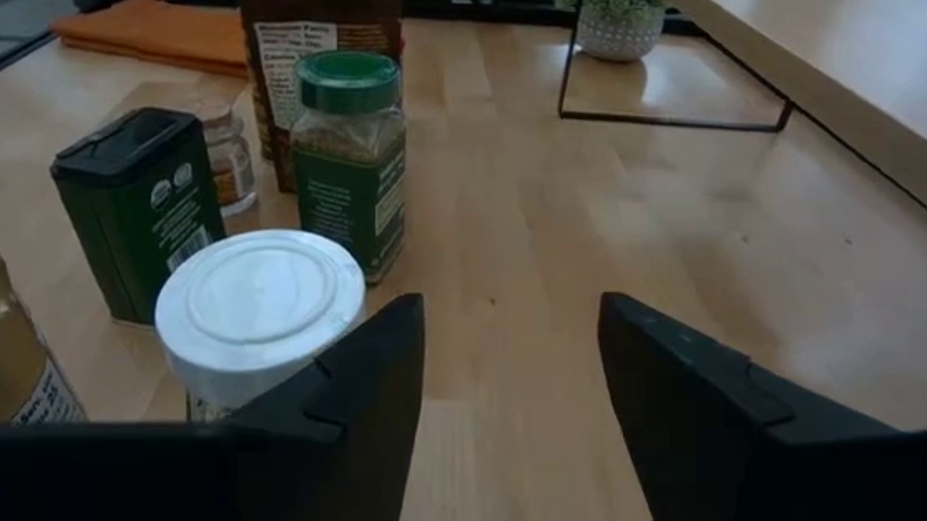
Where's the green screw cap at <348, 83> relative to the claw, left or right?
Going by the photo, left.
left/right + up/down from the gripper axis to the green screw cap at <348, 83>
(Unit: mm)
Move 59 mm to the left and 32 mm up.
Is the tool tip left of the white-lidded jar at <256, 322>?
Nope
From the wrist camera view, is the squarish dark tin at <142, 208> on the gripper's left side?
Yep
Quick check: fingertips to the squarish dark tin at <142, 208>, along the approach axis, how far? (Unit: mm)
108 mm from the fingertips.
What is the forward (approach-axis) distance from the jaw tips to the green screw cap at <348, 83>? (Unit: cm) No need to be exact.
Something like 13 cm.
